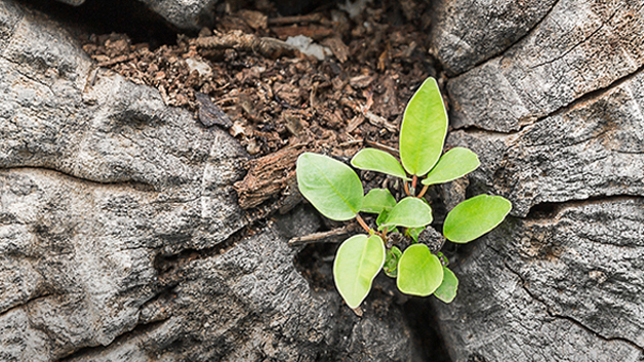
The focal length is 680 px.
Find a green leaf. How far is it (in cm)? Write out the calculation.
Pixel: (424, 129)
Endpoints: (414, 174), (432, 78)
Apparent size = √((432 - 414)² + (174 - 78)²) = 98 px
True size ≈ 2.0 cm
Depth = focal length × true size / apparent size = 680 × 2.0 / 98 = 13.9 cm
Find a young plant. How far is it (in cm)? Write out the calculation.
Pixel: (401, 213)
Endpoints: (356, 308), (440, 92)
Apparent size = √((440 - 356)² + (308 - 92)²) = 232 px
True size ≈ 4.8 cm
Depth = focal length × true size / apparent size = 680 × 4.8 / 232 = 14.1 cm
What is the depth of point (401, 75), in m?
0.169
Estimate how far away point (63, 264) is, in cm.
14.1
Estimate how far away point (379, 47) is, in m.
0.172
